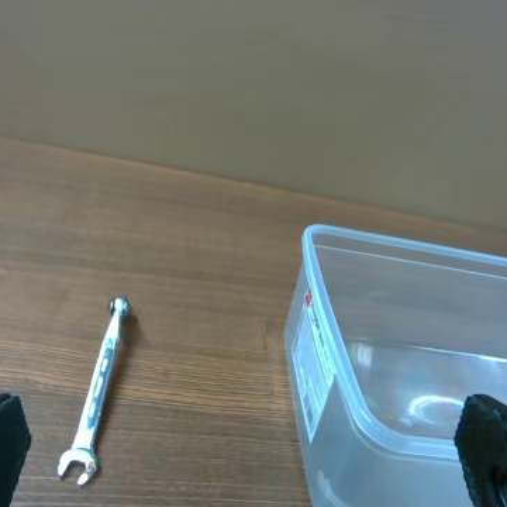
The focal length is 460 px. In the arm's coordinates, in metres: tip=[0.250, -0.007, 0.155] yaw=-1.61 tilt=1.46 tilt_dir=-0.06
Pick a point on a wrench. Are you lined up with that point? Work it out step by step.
Wrench: at (80, 452)
Going straight down, the gripper lands: below the image
Gap right in the image ≈ -0.054 m
Gap up in the image ≈ 0.088 m
Image right, in the arm's axes = (cos(yaw), sin(yaw)) = (cos(-1.61), sin(-1.61)) = (-0.039, -0.999)
Image up, in the arm's axes = (-sin(yaw), cos(yaw)) = (0.999, -0.039)
Move = gap right × image right + gap up × image up = -0.054 × (-0.039, -0.999) + 0.088 × (0.999, -0.039) = (0.090, 0.051) m
Goal = tip + move = (0.250, -0.007) + (0.090, 0.051) = (0.340, 0.044) m
Distance to move = √(0.090² + 0.051²) = 0.103 m
Lined up (within 0.02 m)? 0.103 ≥ 0.02, so no
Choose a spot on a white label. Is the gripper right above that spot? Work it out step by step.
White label: at (311, 358)
Going straight down, the gripper lands: below the image
Gap right in the image ≈ 0.065 m
Gap up in the image ≈ 0.133 m
Image right, in the arm's axes = (cos(yaw), sin(yaw)) = (cos(-1.61), sin(-1.61)) = (-0.039, -0.999)
Image up, in the arm's axes = (-sin(yaw), cos(yaw)) = (0.999, -0.039)
Move = gap right × image right + gap up × image up = 0.065 × (-0.039, -0.999) + 0.133 × (0.999, -0.039) = (0.130, -0.070) m
Goal = tip + move = (0.250, -0.007) + (0.130, -0.070) = (0.380, -0.077) m
Distance to move = √(0.130² + (-0.070)²) = 0.148 m
Lined up (within 0.02 m)? 0.148 ≥ 0.02, so no
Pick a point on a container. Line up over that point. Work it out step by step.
Container: at (428, 324)
Going straight down, the gripper lands: below the image
Gap right in the image ≈ 0.187 m
Gap up in the image ≈ 0.229 m
Image right, in the arm's axes = (cos(yaw), sin(yaw)) = (cos(-1.61), sin(-1.61)) = (-0.039, -0.999)
Image up, in the arm's axes = (-sin(yaw), cos(yaw)) = (0.999, -0.039)
Move = gap right × image right + gap up × image up = 0.187 × (-0.039, -0.999) + 0.229 × (0.999, -0.039) = (0.221, -0.196) m
Goal = tip + move = (0.250, -0.007) + (0.221, -0.196) = (0.471, -0.203) m
Distance to move = √(0.221² + (-0.196)²) = 0.295 m
Lined up to begin with (within 0.02 m)? 0.295 ≥ 0.02, so no
